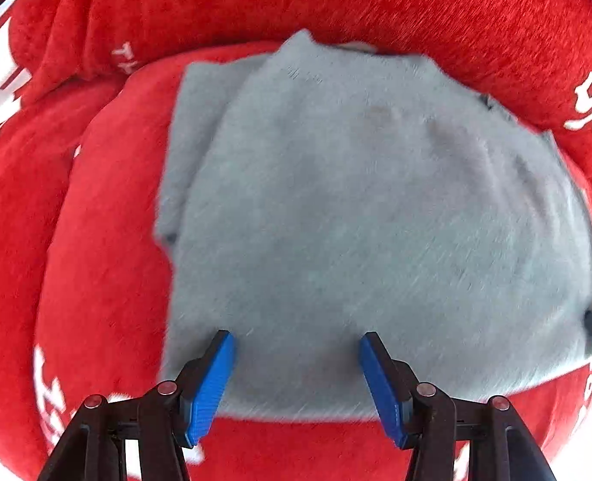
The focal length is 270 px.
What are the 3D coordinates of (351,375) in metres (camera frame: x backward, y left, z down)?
(-0.117, -0.028, 0.066)

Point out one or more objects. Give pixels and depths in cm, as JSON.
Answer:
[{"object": "grey garment", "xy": [372, 232], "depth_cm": 14.3}, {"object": "red plush cover", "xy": [92, 276], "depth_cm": 14.9}]

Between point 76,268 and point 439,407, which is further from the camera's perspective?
point 76,268

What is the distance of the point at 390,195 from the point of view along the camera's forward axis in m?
0.15

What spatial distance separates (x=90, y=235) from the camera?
0.526 feet

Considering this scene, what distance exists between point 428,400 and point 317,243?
0.09 metres

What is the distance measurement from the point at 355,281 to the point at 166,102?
0.23 metres

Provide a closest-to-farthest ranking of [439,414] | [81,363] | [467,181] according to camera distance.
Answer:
1. [439,414]
2. [81,363]
3. [467,181]

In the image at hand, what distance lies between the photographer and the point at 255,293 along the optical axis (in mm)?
130

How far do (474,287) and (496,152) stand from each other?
0.496 feet

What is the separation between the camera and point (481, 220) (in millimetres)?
151

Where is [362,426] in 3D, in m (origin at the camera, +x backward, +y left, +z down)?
(-0.116, -0.037, 0.101)

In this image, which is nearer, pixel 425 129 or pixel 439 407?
pixel 439 407

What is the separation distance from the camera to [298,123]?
0.17 metres

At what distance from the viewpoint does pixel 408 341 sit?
4.89 inches

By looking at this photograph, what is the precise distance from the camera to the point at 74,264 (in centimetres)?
15.1

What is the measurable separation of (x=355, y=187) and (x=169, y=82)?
23.1cm

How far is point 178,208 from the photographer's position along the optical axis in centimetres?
14.9
